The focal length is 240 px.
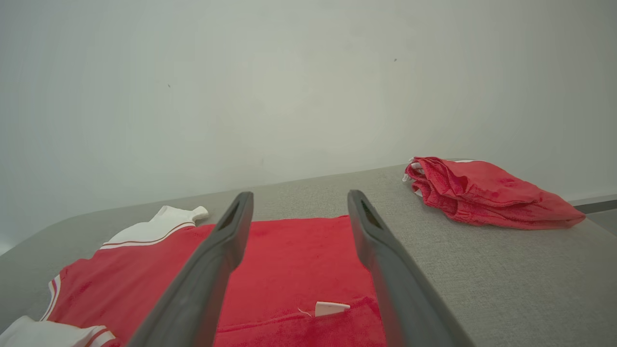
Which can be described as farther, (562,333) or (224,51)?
(224,51)

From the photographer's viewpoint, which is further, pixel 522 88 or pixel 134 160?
pixel 134 160

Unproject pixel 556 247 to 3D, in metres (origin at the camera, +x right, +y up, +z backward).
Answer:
(0.271, -0.082, -0.245)

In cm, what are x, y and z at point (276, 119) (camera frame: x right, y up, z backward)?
(-8.2, 13.9, -62.9)

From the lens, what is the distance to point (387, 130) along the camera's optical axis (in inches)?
24.76

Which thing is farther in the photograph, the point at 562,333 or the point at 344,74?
the point at 344,74

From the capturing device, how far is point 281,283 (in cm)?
25.3

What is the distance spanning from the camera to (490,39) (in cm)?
53.6

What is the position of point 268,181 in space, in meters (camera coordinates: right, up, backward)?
(-0.115, -0.027, -0.703)

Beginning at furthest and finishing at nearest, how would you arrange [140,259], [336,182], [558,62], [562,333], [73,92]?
[73,92], [558,62], [336,182], [140,259], [562,333]

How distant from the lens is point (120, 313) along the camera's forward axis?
25.0 centimetres

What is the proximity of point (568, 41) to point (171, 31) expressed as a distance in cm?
95.1

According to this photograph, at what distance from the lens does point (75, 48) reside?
576 mm

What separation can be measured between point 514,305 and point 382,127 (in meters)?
0.488

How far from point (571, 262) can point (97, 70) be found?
0.966 meters

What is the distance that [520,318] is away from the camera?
18.8 centimetres

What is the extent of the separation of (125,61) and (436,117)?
2.657 ft

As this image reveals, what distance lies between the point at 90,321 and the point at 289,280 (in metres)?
0.225

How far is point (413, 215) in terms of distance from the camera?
0.324 meters

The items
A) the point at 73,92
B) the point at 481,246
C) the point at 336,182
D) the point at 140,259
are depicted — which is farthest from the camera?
the point at 73,92

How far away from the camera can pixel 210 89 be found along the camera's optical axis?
0.606m

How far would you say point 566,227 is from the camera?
0.267 meters

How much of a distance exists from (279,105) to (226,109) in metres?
0.141
